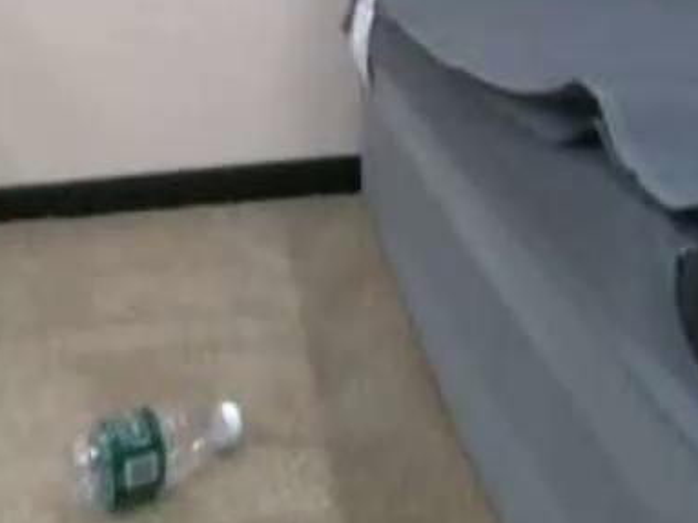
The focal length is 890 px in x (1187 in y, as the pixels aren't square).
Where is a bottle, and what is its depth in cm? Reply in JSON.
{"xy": [141, 451], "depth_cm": 82.8}
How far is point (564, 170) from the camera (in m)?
0.544
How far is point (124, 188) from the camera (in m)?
1.498
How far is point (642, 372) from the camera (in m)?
0.439
